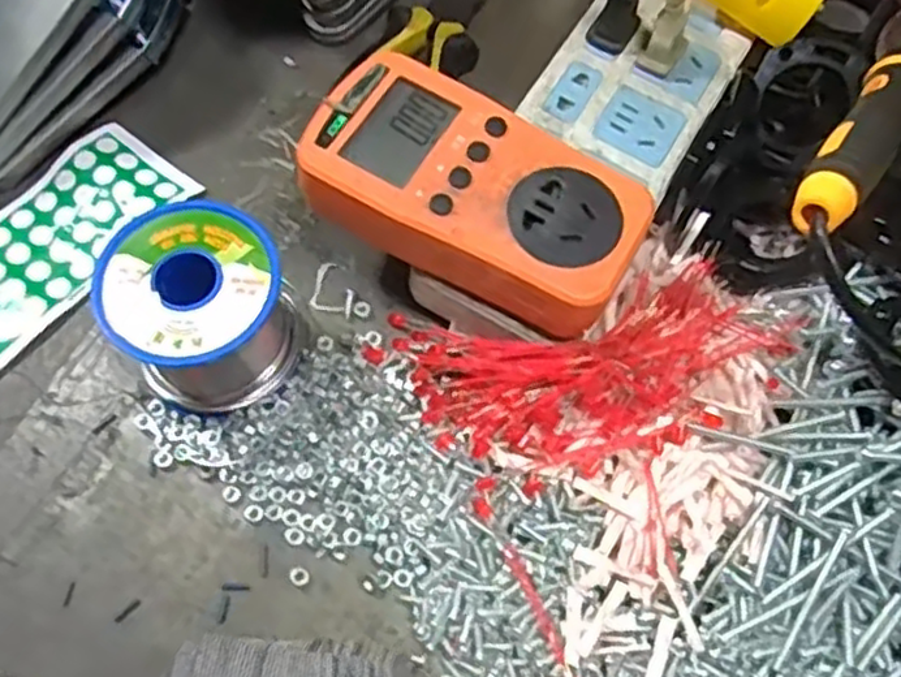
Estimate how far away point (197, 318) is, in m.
0.30
